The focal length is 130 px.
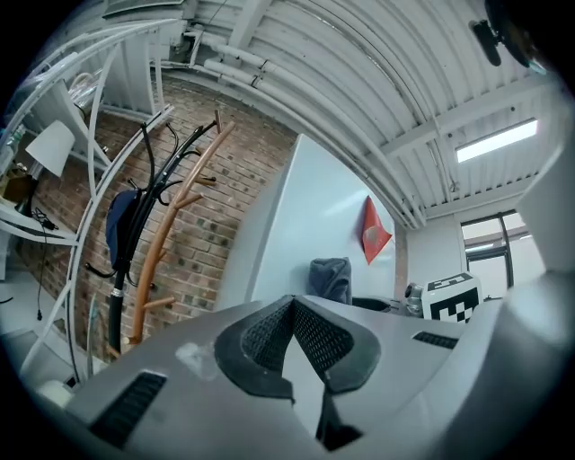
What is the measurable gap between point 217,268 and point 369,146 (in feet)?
5.261

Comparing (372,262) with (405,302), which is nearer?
(405,302)

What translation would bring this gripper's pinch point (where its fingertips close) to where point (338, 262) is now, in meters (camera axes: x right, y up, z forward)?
(0.052, 0.012, 0.057)

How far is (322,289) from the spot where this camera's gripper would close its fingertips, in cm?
7.6

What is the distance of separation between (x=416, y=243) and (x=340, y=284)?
3237 millimetres

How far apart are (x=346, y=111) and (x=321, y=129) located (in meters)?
0.477

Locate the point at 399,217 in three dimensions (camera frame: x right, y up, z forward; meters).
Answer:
(2.017, 0.234, 2.149)

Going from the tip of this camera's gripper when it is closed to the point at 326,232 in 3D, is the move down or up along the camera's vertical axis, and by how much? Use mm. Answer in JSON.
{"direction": "up", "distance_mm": 50}

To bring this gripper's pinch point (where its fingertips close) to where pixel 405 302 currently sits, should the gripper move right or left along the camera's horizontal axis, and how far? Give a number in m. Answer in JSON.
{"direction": "right", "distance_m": 0.133}

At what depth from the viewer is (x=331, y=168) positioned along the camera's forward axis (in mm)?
300

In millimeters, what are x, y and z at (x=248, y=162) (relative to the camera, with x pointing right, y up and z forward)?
(-300, 480, 875)

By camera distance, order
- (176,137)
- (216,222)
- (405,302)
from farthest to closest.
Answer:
(216,222), (176,137), (405,302)

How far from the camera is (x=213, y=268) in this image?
657 mm

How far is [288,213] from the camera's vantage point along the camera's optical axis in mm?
214

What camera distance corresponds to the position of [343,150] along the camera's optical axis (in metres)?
1.260

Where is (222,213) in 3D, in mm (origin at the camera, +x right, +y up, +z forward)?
(-397, 98, 733)

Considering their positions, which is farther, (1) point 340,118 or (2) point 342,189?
(1) point 340,118

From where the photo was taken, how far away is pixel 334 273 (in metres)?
0.158

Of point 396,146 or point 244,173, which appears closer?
point 244,173

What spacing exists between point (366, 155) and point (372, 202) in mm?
1710

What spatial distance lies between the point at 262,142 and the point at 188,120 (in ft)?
1.952

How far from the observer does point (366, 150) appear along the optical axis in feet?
4.967

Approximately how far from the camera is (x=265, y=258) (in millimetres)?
181

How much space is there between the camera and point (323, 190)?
26.8 cm

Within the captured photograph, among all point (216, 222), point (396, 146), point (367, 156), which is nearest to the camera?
point (216, 222)

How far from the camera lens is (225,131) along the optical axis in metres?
0.428

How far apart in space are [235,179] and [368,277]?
868 millimetres
